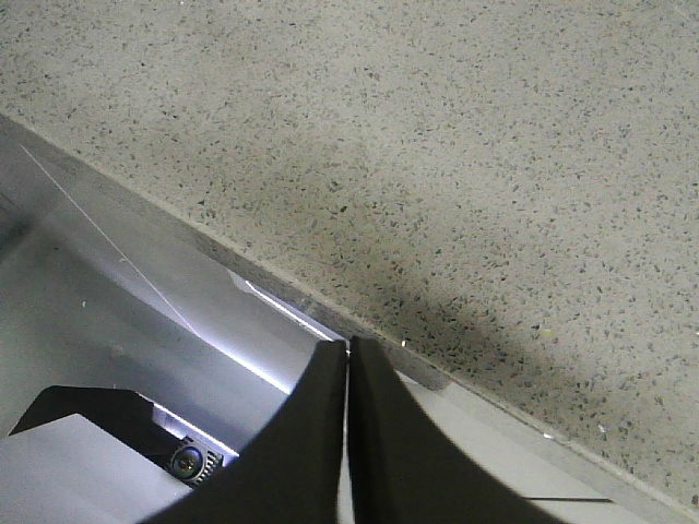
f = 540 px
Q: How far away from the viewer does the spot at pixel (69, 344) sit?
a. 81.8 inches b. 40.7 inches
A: b
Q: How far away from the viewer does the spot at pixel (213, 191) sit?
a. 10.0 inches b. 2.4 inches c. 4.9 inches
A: a
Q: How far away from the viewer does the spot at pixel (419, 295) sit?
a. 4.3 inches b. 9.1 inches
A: b
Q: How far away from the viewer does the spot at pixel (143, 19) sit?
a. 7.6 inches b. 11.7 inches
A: b
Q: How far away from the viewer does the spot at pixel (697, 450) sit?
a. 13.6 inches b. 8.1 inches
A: b
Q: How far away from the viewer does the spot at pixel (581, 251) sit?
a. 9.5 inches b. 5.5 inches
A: a
